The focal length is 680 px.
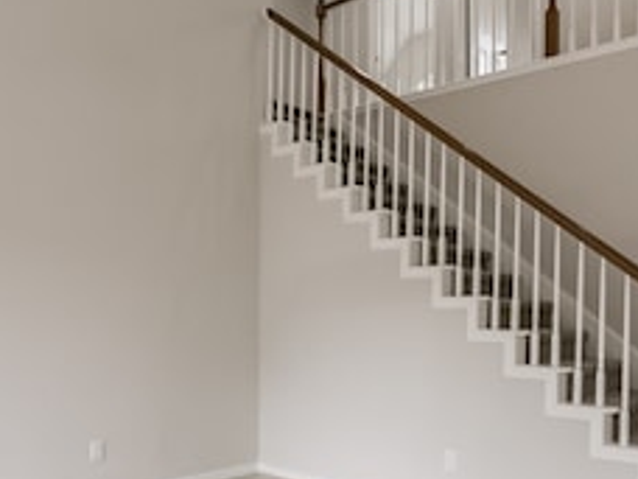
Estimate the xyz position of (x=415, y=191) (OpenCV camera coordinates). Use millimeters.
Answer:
(777, -366, 5733)

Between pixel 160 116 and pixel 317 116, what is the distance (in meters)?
1.41

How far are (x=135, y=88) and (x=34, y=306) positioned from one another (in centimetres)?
167

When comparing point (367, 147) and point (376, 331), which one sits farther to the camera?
point (367, 147)

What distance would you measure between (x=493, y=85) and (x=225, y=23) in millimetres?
2137

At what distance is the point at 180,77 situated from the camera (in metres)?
5.03

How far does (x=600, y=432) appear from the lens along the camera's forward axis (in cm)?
366

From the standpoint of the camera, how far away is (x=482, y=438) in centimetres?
410

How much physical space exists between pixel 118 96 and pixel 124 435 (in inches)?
90.9

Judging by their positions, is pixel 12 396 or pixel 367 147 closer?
pixel 12 396

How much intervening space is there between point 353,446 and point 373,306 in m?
1.01

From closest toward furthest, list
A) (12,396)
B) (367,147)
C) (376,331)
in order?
(12,396) → (376,331) → (367,147)

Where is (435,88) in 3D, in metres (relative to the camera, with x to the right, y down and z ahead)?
(0.94, -1.23, 5.83)

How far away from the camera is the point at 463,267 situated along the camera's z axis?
4.87 m

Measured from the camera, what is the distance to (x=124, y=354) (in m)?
4.54

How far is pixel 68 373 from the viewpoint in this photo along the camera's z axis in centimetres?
422

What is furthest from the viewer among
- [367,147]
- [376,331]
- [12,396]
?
[367,147]

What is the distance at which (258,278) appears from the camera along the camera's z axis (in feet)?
17.9

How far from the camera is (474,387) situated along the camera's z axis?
417cm

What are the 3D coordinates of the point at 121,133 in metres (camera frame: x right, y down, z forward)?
(-1.37, -0.71, 4.64)

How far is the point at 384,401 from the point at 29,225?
258cm

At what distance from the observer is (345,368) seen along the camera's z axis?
15.9ft
